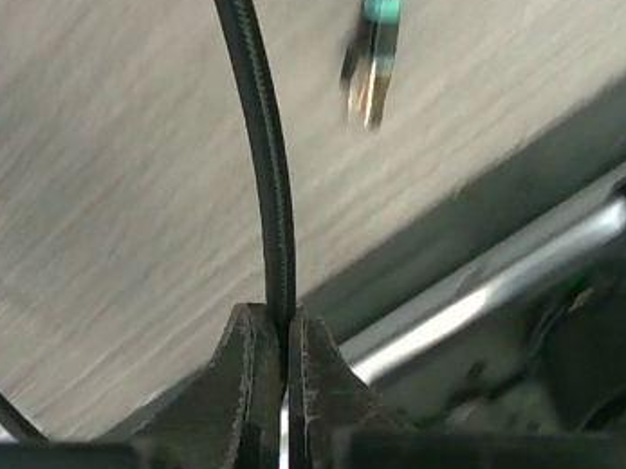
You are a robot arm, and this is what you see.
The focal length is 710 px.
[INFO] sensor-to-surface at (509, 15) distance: 9.1 inches.
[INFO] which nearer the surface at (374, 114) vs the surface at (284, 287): The surface at (284, 287).
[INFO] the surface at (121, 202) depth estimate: 10.7 inches.
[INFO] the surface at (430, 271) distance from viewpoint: 11.2 inches.
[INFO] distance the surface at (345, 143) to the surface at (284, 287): 5.2 inches.
